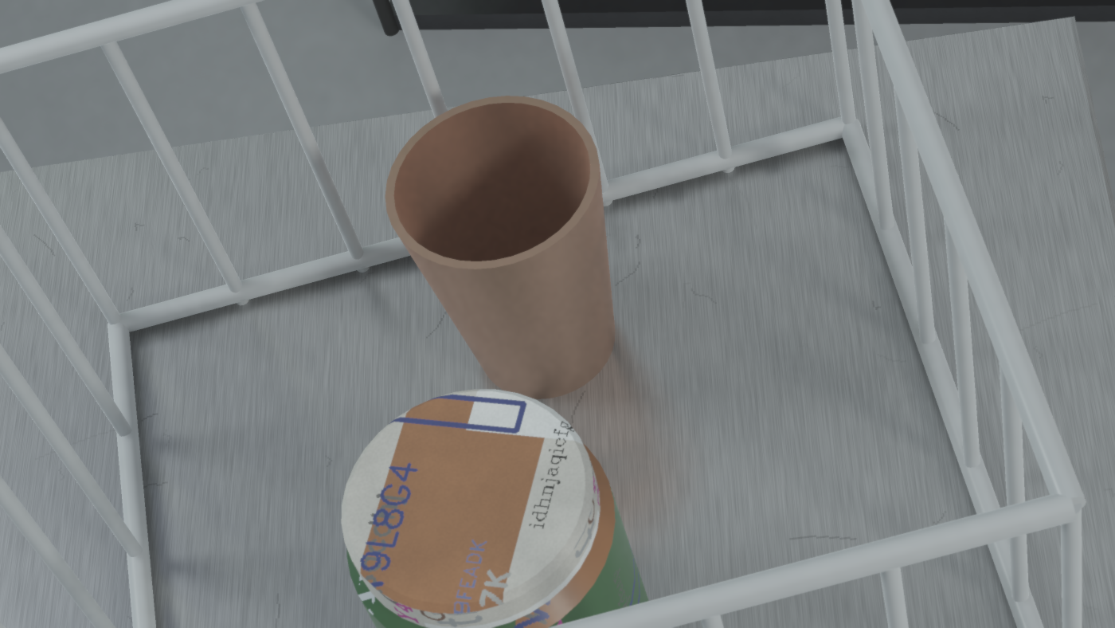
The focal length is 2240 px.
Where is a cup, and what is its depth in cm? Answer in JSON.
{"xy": [503, 208], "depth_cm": 78.6}
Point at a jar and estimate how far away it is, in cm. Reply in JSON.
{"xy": [484, 520], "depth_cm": 64.7}
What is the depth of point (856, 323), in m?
0.785
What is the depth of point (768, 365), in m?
0.782
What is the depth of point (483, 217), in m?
0.785
